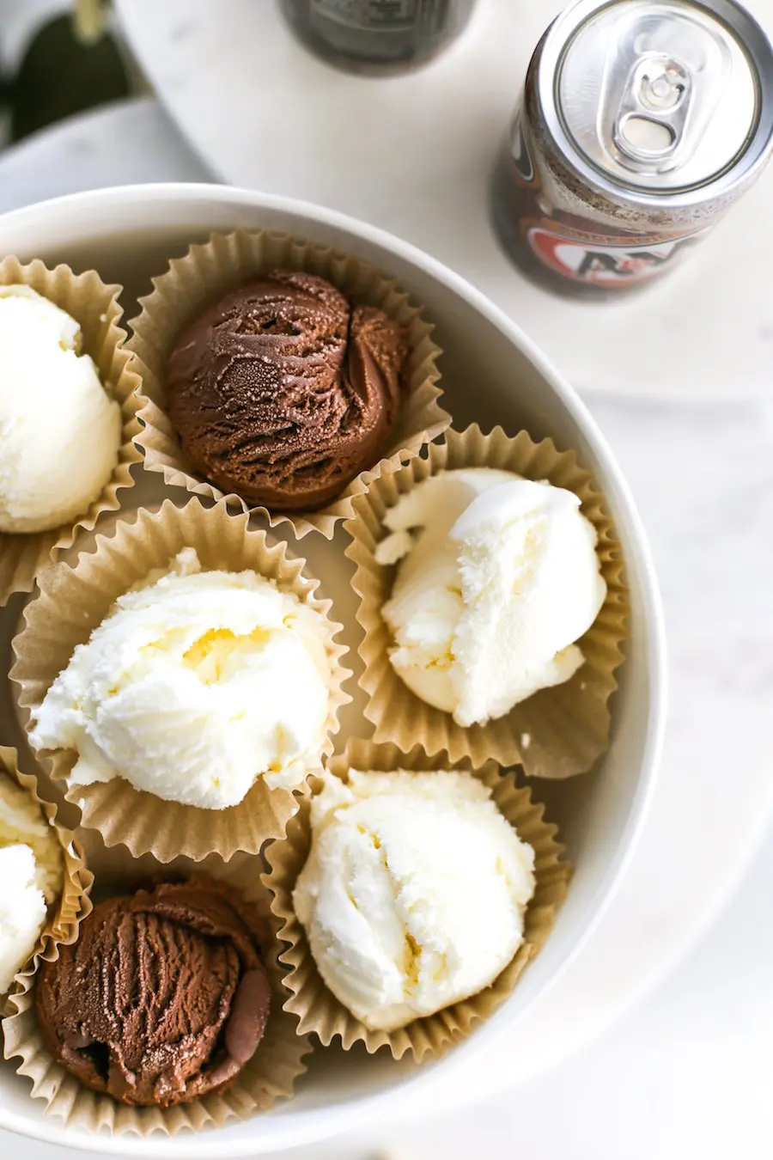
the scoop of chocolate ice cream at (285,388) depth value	0.356 m
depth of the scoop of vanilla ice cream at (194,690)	0.340 m
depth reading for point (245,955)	0.370 m
